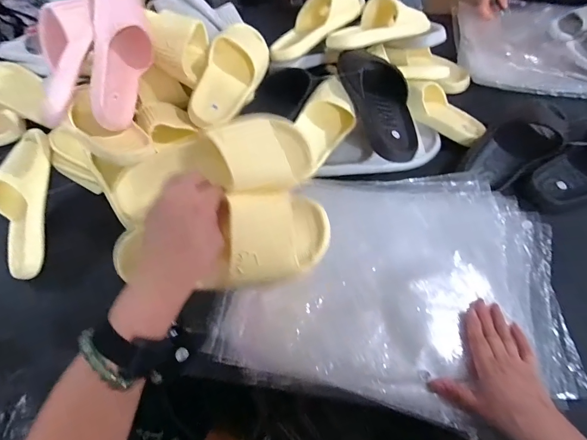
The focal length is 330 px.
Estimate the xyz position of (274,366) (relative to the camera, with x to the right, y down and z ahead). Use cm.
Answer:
(-2.5, 19.5, 44.2)

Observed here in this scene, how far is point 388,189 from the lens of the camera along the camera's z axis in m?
0.58

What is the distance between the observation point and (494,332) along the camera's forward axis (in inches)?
17.79

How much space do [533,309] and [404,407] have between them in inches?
9.05

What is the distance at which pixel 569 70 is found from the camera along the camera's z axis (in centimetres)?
70.5

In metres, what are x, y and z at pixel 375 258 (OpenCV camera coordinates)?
(0.124, 0.058, 0.509)

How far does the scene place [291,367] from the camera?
44.1 centimetres

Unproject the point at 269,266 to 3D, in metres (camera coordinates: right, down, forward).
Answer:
(-0.026, 0.051, 0.366)

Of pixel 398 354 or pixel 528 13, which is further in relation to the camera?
pixel 528 13

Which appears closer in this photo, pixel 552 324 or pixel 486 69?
pixel 552 324

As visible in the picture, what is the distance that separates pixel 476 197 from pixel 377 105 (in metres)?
0.23

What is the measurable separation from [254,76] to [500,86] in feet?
1.72

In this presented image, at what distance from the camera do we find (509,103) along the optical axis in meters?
0.69

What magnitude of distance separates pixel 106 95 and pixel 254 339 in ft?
1.36

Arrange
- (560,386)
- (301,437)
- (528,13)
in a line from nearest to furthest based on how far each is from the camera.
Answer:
(560,386) < (301,437) < (528,13)

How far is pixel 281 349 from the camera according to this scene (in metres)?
0.45

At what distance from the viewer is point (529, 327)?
18.27 inches

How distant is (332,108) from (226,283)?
0.39 metres

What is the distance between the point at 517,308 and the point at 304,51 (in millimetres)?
586

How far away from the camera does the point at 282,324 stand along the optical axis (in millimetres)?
455

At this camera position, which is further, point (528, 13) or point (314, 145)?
point (528, 13)

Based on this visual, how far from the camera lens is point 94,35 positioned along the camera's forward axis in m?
0.48

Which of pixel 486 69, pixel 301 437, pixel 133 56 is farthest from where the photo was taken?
pixel 486 69
